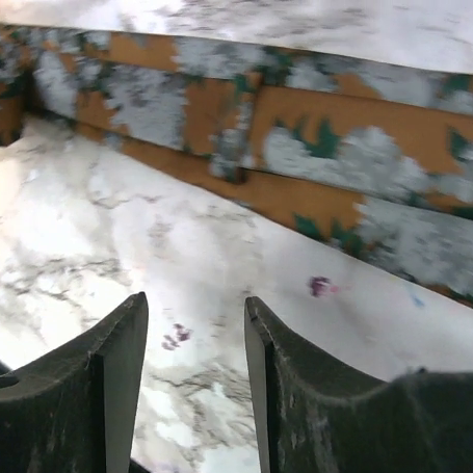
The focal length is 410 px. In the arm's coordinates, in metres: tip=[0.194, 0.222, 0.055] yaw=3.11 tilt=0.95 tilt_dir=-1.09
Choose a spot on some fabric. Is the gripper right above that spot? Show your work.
Fabric: pixel (404, 166)
Going straight down, the gripper lands at: (253, 287)
Gap right in the picture ≈ 0.065 m
Gap up in the picture ≈ 0.048 m
Picture right, in the arm's axes = (cos(yaw), sin(yaw)) = (cos(3.11), sin(3.11)) = (-1.000, 0.032)
Picture up, in the arm's axes = (-sin(yaw), cos(yaw)) = (-0.032, -1.000)
Move = gap right × picture right + gap up × picture up = 0.065 × (-1.000, 0.032) + 0.048 × (-0.032, -1.000) = (-0.067, -0.046) m
Target = tip + move = (0.194, 0.222) + (-0.067, -0.046) = (0.127, 0.176) m
Distance to move = √((-0.067)² + (-0.046)²) = 0.081 m
Lined up (within 0.02 m)? 0.081 ≥ 0.02, so no
